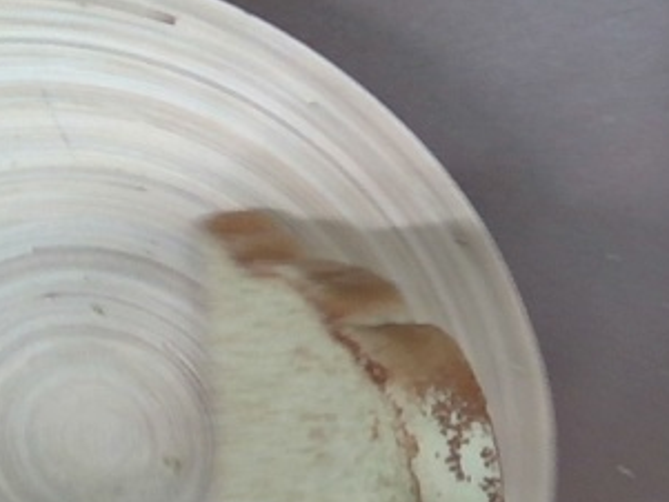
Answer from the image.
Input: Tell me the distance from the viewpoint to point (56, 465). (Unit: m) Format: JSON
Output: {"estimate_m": 0.307}
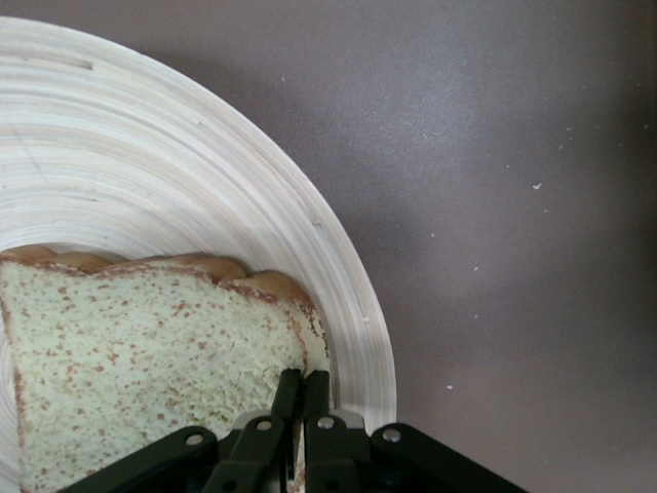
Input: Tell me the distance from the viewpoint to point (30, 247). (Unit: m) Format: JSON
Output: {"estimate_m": 0.174}
